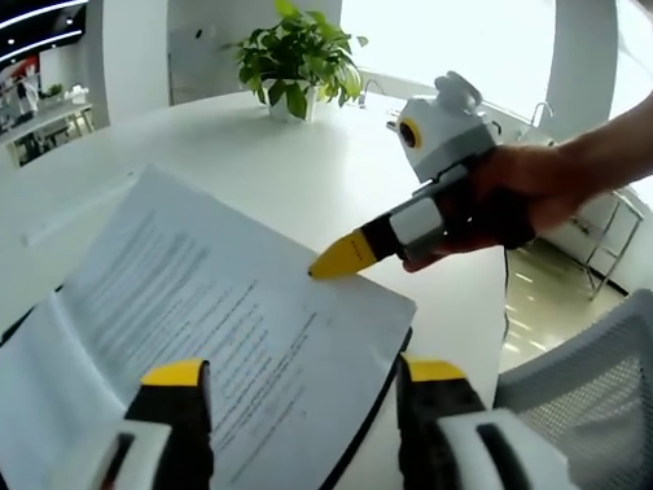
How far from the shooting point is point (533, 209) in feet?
0.54

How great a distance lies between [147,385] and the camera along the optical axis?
0.07 m

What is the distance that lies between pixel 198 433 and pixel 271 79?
0.74 m

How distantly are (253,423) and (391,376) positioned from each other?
0.355ft

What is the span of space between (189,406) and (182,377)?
0.057 feet

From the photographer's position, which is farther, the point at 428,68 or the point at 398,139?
the point at 428,68

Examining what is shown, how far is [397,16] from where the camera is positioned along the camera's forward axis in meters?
1.61

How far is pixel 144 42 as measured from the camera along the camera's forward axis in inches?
64.11

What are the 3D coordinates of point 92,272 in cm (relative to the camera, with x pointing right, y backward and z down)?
(-22.9, -19.6, 3.0)

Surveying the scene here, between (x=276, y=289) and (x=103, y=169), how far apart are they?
1.669ft

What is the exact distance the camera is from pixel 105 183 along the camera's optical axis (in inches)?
14.47

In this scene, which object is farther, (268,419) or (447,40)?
(447,40)

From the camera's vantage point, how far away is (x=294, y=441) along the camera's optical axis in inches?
5.39

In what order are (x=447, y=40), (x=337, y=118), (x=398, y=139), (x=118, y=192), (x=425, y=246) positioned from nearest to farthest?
1. (x=425, y=246)
2. (x=118, y=192)
3. (x=398, y=139)
4. (x=337, y=118)
5. (x=447, y=40)

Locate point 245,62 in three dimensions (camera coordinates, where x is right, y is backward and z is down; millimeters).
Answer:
(-219, -626, -516)

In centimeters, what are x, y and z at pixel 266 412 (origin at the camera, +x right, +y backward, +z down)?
(-3.6, -14.8, 10.7)

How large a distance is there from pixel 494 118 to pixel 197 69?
123.53 inches

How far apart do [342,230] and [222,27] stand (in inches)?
123.70

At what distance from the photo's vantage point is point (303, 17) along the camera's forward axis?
56.2 cm

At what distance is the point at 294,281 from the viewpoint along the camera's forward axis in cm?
19.9

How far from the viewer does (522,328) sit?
1.25 metres

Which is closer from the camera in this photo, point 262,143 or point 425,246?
point 425,246

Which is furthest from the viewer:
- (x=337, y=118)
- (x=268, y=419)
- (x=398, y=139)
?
(x=337, y=118)
